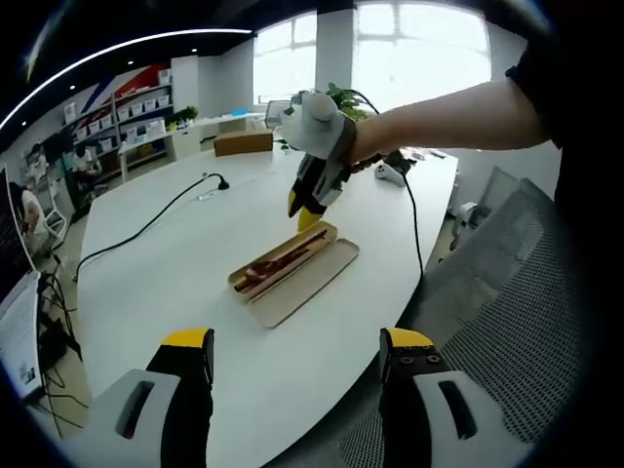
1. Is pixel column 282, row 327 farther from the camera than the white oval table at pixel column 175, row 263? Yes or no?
no
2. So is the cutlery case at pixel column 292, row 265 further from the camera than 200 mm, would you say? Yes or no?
yes
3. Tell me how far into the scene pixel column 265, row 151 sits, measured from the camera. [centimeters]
95.9 cm from the camera.
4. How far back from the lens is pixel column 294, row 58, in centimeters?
259.1 cm.
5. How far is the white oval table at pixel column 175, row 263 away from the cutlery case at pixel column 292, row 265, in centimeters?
The distance is about 23.8 cm.
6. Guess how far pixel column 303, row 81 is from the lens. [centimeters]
Its depth is about 276.1 cm.
